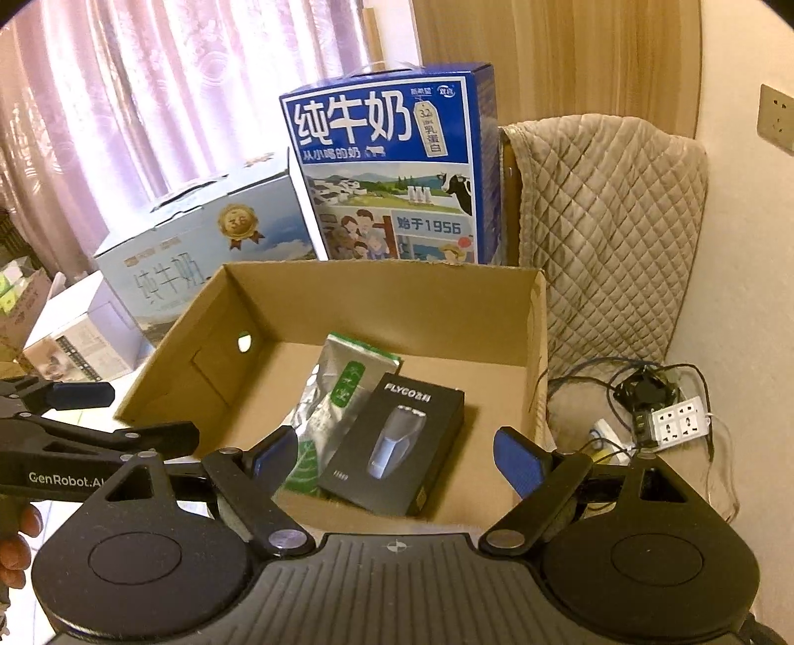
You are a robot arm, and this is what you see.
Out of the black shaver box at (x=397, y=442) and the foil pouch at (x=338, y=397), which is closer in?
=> the black shaver box
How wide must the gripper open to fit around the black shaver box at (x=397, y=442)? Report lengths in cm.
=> ~8.2cm
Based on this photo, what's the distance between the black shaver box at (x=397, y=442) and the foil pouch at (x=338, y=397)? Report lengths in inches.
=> ~3.0in
